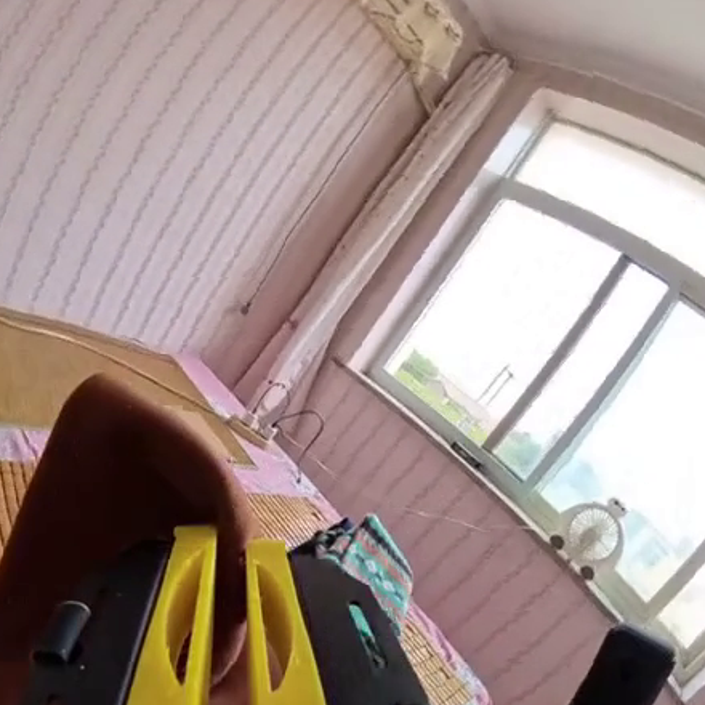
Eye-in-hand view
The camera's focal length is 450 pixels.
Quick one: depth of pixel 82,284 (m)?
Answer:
1.68m
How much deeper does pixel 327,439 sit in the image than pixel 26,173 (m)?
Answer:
0.91m
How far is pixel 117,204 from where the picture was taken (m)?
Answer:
1.66m
